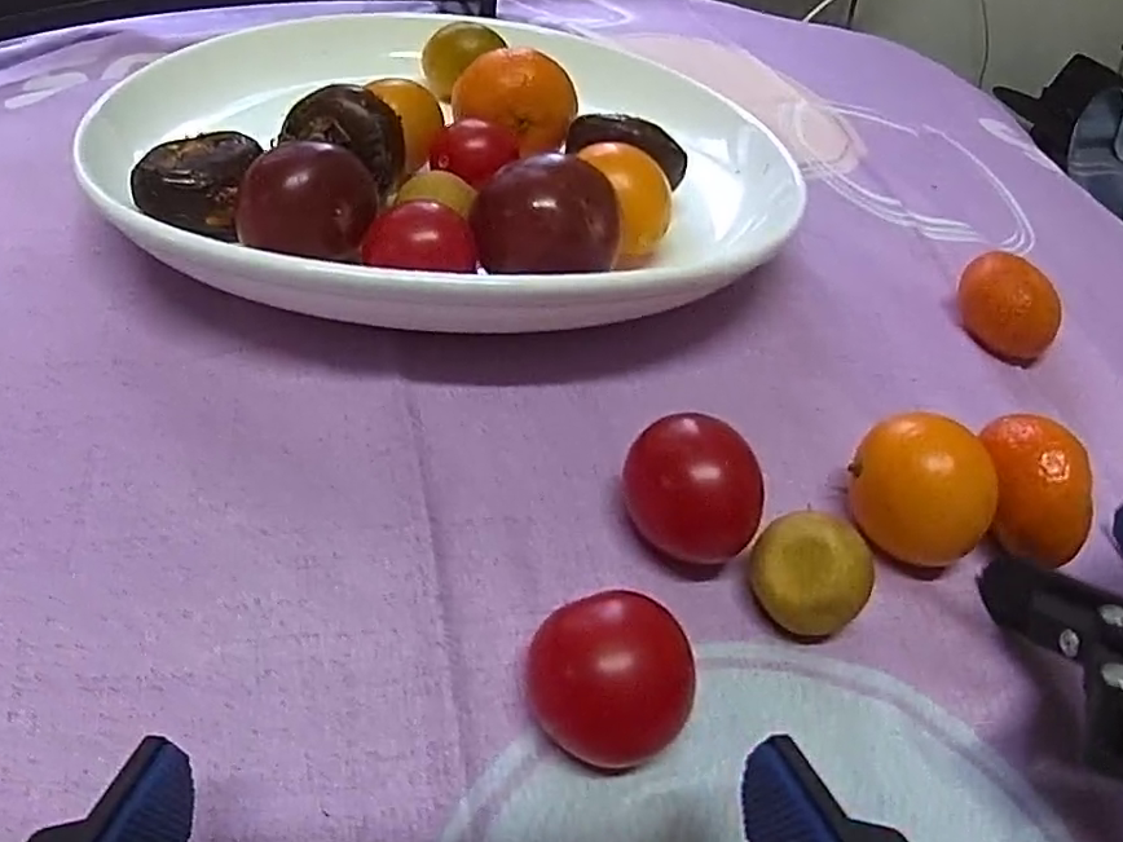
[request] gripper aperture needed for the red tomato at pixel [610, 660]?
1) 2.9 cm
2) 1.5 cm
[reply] 1
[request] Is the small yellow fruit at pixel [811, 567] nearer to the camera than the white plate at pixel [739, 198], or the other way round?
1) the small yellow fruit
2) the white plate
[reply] 1
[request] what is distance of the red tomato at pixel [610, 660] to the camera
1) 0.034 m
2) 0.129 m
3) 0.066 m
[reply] 2
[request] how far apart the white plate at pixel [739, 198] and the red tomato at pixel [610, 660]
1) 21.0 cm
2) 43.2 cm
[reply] 1
